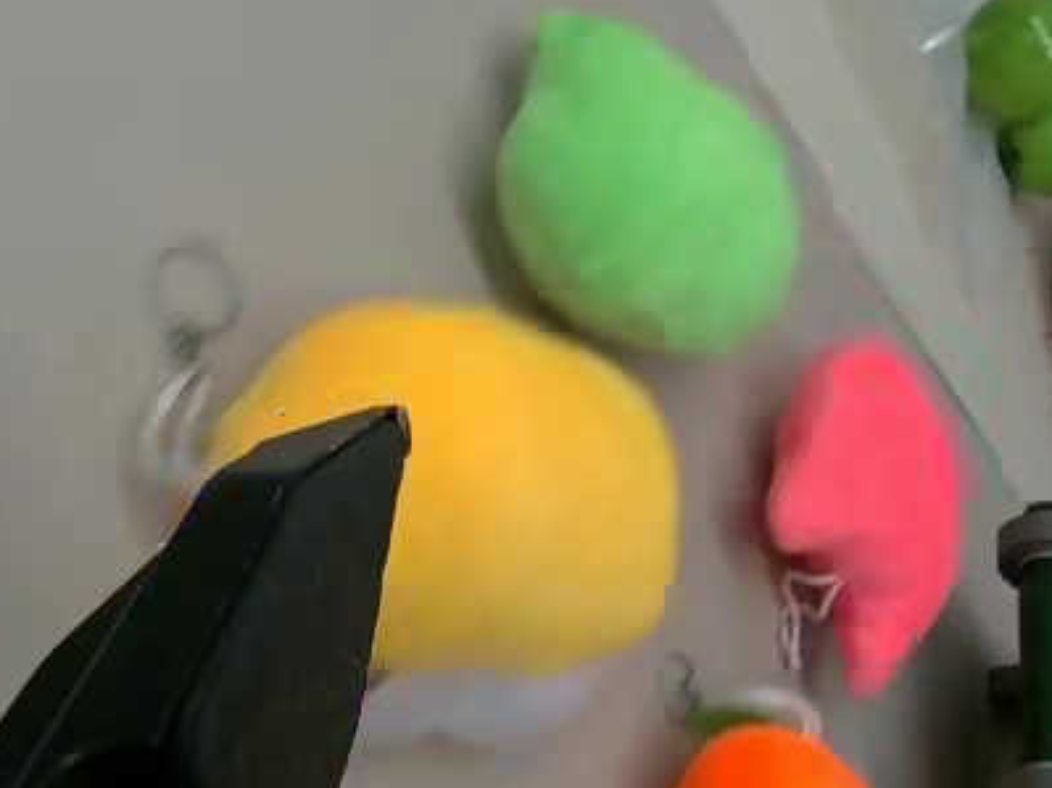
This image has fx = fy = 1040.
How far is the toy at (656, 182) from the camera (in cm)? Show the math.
True size ≈ 6.8 cm
Edge pixels: (608, 335), (692, 69)
Size in pixels = √((692 - 608)² + (335 - 69)²) = 279 px
Distance from the camera = focal length × true size / size in pixels = 1040 × 6.8 / 279 = 25.3 cm
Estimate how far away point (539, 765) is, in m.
0.215
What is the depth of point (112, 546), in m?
0.157
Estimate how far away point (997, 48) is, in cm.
61.8
